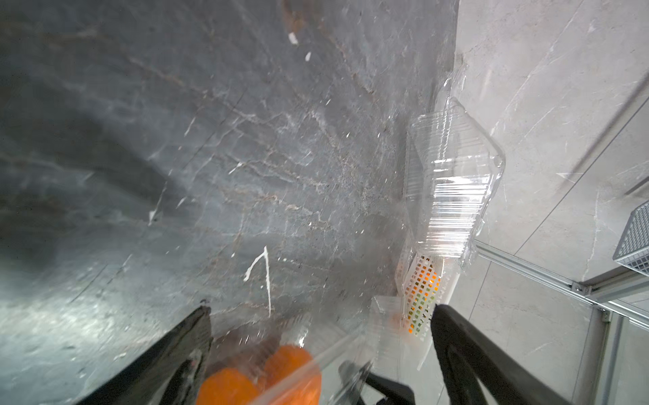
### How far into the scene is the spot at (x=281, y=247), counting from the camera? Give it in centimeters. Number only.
18

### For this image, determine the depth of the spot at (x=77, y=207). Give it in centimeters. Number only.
8

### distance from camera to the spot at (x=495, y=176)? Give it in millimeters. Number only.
201

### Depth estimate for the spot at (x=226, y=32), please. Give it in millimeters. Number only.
101

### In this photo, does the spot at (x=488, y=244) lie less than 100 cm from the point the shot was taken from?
Yes

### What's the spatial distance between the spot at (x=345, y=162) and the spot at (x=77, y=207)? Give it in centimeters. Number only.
17

